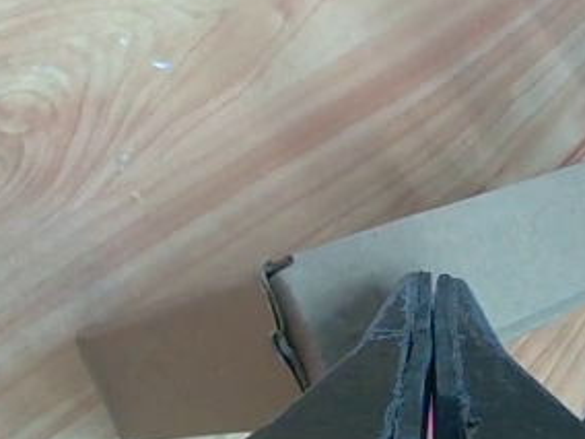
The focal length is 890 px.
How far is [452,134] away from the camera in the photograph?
279mm

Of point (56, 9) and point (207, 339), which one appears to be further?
point (56, 9)

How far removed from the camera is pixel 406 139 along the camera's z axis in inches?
10.54

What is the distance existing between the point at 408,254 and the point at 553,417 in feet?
0.217

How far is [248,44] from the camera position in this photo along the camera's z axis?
0.810 ft

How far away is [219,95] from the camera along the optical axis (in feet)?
0.783

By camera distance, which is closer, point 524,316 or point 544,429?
point 544,429

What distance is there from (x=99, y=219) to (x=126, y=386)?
0.131 feet

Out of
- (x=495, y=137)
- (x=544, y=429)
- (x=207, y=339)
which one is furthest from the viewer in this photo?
(x=495, y=137)

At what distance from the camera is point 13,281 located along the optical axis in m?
0.203

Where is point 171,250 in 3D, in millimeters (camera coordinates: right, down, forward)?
(-28, 7, 222)

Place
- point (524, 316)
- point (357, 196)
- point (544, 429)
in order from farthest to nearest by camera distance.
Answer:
point (357, 196)
point (524, 316)
point (544, 429)

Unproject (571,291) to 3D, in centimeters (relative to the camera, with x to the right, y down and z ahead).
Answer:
(5.3, 1.4, 16.5)

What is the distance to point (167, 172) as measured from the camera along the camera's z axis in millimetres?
227

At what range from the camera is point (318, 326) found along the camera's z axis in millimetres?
138

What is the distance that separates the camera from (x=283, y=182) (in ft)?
0.796

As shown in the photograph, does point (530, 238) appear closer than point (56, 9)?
Yes

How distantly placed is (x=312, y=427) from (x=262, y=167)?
15.8 centimetres

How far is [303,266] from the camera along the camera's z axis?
142 mm

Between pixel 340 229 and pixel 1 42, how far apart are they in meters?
0.097

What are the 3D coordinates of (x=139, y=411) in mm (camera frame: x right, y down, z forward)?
(-32, 41, 200)
